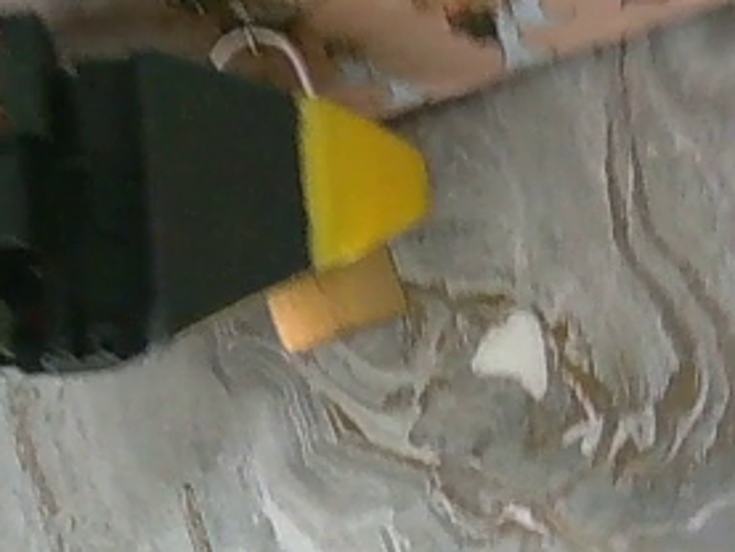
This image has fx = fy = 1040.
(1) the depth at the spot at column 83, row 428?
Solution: 0.349 metres.
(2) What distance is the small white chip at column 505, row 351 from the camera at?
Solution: 0.243 metres.
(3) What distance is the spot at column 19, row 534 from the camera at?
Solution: 0.357 metres.
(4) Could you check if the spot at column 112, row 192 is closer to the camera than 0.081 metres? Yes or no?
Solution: No.
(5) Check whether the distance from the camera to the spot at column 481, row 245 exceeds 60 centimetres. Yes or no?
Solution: No.
